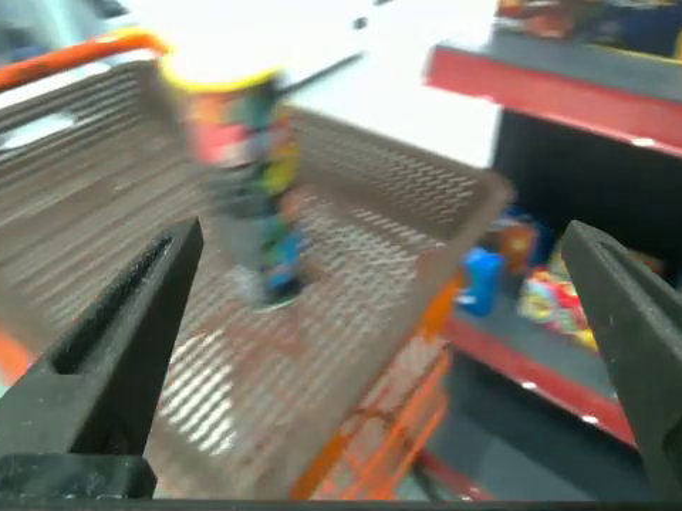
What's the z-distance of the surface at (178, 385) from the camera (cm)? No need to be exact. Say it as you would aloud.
thirty-seven centimetres

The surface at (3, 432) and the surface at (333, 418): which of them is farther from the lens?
the surface at (333, 418)

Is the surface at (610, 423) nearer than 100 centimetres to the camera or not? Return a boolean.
true

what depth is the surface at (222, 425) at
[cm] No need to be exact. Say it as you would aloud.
thirty-five centimetres

